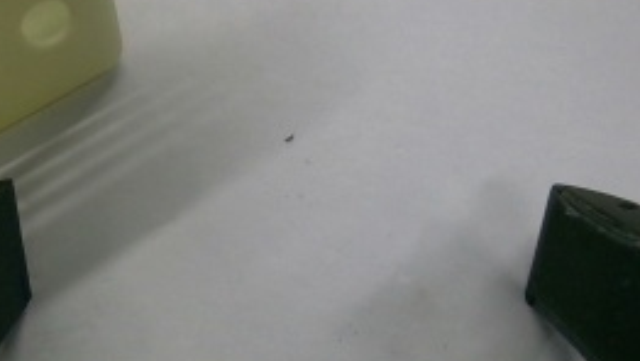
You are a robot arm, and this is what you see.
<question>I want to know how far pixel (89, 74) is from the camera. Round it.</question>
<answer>11 cm</answer>
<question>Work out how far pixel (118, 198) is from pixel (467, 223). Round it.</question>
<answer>7 cm</answer>
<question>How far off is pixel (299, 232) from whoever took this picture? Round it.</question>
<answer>10 cm</answer>
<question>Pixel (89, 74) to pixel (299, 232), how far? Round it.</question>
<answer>6 cm</answer>
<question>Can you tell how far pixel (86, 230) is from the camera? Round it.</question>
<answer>10 cm</answer>
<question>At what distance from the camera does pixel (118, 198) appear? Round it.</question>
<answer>10 cm</answer>
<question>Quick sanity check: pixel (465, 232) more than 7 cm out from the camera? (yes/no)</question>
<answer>yes</answer>
